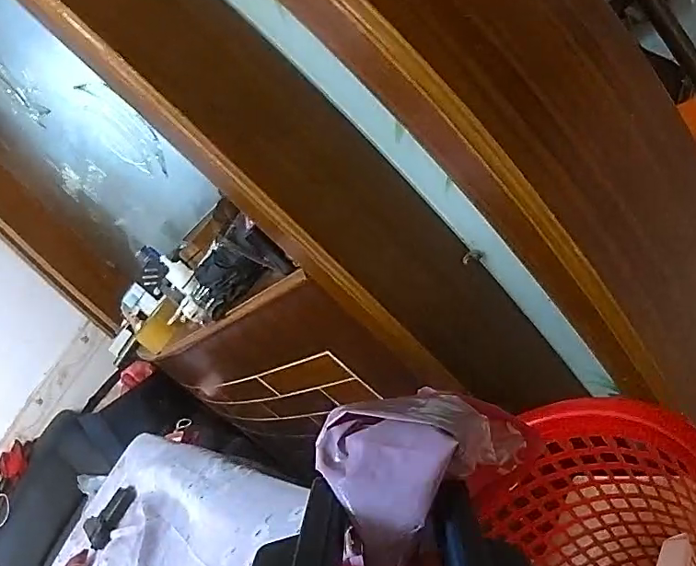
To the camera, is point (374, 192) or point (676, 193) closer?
point (676, 193)

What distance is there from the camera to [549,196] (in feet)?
1.158

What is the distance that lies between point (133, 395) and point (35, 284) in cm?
74.7

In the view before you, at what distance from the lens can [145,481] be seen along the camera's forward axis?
814 mm

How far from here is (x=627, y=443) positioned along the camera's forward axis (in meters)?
0.228

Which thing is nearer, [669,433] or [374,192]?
[669,433]

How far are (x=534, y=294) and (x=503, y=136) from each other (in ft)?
1.155

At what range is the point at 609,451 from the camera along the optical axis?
0.239 metres

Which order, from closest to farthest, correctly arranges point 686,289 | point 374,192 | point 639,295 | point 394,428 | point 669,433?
point 394,428 < point 669,433 < point 639,295 < point 686,289 < point 374,192

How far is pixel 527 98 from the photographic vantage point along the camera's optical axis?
14.13 inches

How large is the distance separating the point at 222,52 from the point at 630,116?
1.281ft

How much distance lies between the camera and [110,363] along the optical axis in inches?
79.31

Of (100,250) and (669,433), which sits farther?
(100,250)

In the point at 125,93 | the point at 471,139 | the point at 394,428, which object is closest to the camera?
the point at 394,428

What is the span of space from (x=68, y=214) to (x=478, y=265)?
49.85 inches

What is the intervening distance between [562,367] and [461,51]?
0.512 meters

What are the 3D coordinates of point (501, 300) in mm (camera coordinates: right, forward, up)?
(186, 672, -20)

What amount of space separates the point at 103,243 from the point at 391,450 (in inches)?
60.57

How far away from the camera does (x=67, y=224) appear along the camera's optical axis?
1.538m

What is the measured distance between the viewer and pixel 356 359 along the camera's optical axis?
0.691 meters

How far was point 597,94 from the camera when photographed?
41.4cm

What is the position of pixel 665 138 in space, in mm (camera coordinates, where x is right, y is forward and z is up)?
(300, 474, 148)

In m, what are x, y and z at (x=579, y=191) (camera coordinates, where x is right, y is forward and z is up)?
(0.161, 0.372, 0.067)
